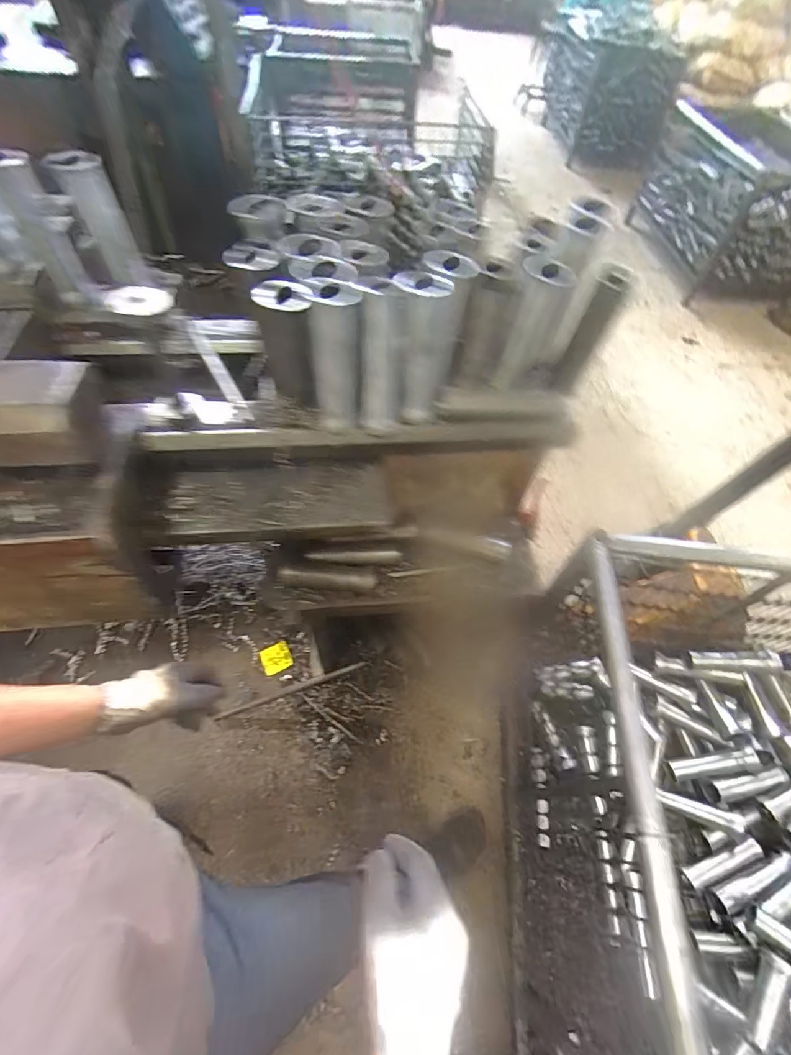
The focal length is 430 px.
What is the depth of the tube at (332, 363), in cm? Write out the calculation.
Edges: (335, 280), (332, 430)
True size ≈ 19.2 cm
Size in pixels = √((335 − 332)² + (430 − 280)²) = 150 px
Depth = focal length × true size ÷ size in pixels = 430 × 19.2 ÷ 150 = 55.0 cm
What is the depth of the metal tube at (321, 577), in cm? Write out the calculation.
Edges: (277, 575), (377, 583)
True size ≈ 19.5 cm
Size in pixels = √((377 − 277)² + (583 − 575)²) = 100 px
Depth = focal length × true size ÷ size in pixels = 430 × 19.5 ÷ 100 = 83.8 cm
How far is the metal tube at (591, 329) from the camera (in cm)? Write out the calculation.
Edges: (623, 267), (560, 394)
True size ≈ 20.7 cm
Size in pixels = √((623 − 560)² + (394 − 267)²) = 142 px
Depth = focal length × true size ÷ size in pixels = 430 × 20.7 ÷ 142 = 62.7 cm
